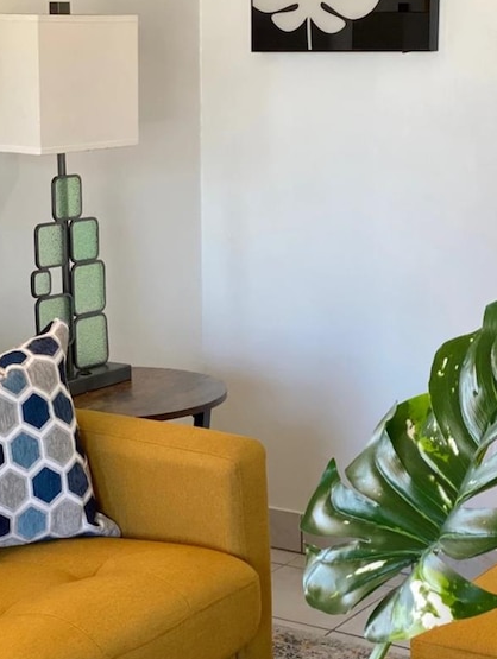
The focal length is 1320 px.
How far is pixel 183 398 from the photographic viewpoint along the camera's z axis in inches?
112

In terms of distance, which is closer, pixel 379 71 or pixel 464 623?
pixel 464 623

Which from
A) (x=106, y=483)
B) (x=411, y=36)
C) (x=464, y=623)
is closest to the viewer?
(x=464, y=623)

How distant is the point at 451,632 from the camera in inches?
78.9

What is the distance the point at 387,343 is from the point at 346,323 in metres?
0.13

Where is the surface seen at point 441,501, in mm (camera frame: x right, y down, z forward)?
(143, 127, 976)

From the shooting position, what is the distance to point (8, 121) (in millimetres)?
2695

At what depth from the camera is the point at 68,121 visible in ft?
8.83

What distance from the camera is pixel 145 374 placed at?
3.10 m

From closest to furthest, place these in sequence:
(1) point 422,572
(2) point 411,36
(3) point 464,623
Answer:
(1) point 422,572, (3) point 464,623, (2) point 411,36

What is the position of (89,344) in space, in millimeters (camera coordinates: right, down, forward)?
(-359, 35, 2985)

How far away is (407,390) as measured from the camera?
11.1 ft

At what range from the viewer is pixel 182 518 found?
91.1 inches

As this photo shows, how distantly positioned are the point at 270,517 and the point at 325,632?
63cm

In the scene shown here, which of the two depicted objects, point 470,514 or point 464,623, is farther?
point 464,623

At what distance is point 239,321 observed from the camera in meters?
3.64

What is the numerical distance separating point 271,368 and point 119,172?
2.24ft

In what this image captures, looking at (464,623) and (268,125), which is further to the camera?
(268,125)

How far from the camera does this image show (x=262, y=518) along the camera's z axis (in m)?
2.32

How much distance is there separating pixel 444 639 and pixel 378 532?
1.06m

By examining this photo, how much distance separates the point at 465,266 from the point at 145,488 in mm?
1228

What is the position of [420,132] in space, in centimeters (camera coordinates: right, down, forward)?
(42, -48, 327)

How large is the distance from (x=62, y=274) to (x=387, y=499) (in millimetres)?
2047
